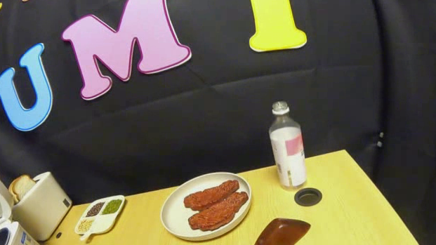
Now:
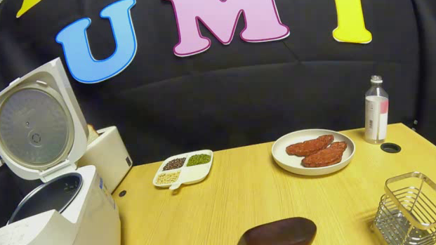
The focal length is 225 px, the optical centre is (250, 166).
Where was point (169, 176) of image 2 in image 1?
[87, 223]
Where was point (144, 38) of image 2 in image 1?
[58, 83]
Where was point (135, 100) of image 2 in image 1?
[65, 145]
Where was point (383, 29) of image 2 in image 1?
[324, 25]
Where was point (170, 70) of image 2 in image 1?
[85, 112]
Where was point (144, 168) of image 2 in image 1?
[79, 209]
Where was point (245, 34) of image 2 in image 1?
[142, 66]
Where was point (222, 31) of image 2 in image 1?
[120, 67]
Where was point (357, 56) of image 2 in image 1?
[288, 66]
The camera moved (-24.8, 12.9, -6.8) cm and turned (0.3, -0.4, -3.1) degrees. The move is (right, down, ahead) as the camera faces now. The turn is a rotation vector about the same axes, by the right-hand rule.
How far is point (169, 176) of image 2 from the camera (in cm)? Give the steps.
Match in image 1: (87, 223)
Lens distortion: too large to triangulate
Estimated depth ≈ 55.2 cm
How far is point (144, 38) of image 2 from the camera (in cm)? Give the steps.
Match in image 1: (58, 83)
Lens distortion: too large to triangulate
Estimated depth ≈ 52.8 cm
